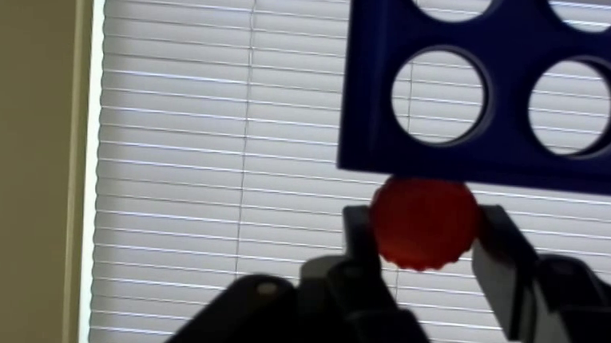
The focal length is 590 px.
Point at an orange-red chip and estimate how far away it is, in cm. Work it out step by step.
Location: (425, 214)
Edge pixels: (370, 221), (476, 228)
Span in pixels = √((476 - 370)² + (228 - 221)²) = 106 px
Physical span ≈ 2.9 cm
Depth = focal length × physical span / span in pixels = 590 × 2.9 / 106 = 16.1 cm
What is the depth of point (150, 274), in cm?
75.9
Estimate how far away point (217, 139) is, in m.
0.73
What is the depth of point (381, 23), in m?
0.15
